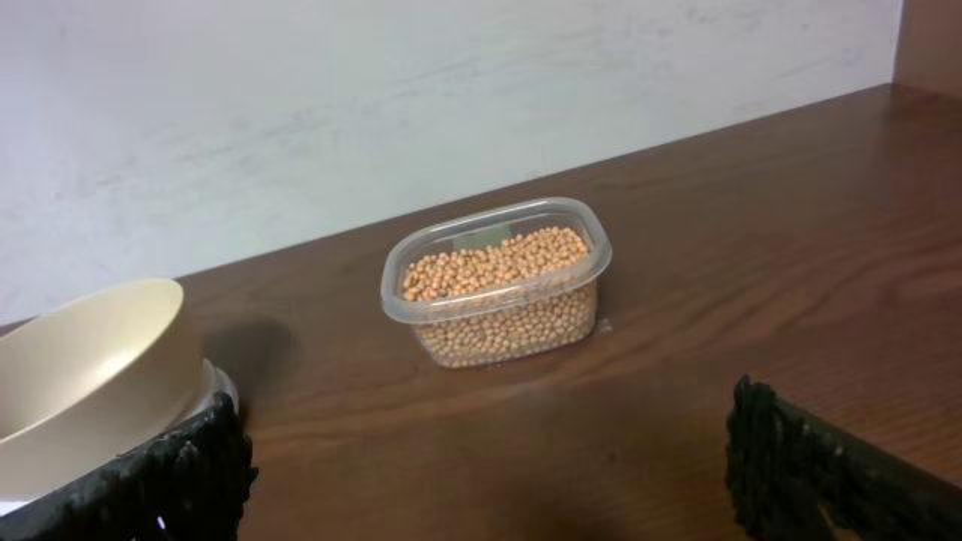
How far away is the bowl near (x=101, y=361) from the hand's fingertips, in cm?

41.8

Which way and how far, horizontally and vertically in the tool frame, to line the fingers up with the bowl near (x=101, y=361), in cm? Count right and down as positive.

(-30.0, 15.6)

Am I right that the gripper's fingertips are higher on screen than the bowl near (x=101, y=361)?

no

